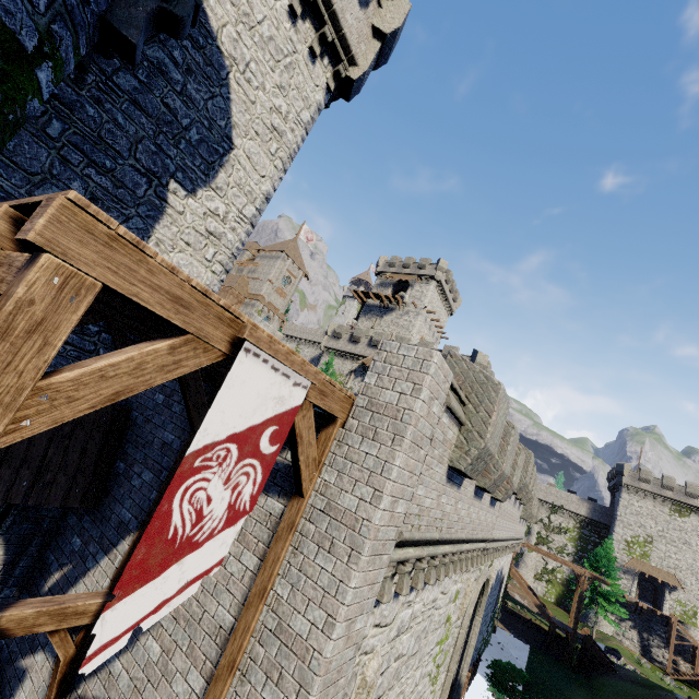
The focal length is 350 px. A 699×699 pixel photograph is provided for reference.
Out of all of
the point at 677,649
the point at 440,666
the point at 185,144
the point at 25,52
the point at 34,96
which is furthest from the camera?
the point at 677,649

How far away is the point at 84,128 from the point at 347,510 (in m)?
8.07

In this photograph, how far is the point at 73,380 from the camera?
7.86ft

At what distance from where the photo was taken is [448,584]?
10914 millimetres

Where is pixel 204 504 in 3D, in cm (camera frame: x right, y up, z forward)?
(-133, -142, 320)

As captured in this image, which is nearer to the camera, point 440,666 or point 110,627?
point 110,627

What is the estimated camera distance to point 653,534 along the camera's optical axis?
159 feet

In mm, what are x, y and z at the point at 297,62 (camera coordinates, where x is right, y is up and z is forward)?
(-1469, 8120, 9898)

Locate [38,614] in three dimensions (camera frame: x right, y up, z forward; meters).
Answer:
(-4.25, -3.62, 4.78)

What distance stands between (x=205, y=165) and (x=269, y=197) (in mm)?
2103

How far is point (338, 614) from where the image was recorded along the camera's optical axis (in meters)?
4.10

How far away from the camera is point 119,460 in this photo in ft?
23.5

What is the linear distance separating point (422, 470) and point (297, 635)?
8.56 ft

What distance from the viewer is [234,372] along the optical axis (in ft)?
10.5

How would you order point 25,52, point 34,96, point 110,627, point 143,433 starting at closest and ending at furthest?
point 110,627 → point 25,52 → point 34,96 → point 143,433

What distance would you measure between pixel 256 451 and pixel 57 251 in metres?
2.34

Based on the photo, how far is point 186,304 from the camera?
2.89 metres

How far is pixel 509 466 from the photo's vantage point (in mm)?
9430

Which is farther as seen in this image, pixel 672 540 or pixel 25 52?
pixel 672 540

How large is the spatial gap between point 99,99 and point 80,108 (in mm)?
419

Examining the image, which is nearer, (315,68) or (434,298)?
(315,68)

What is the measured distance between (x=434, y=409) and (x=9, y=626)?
20.8ft

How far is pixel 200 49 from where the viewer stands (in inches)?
306
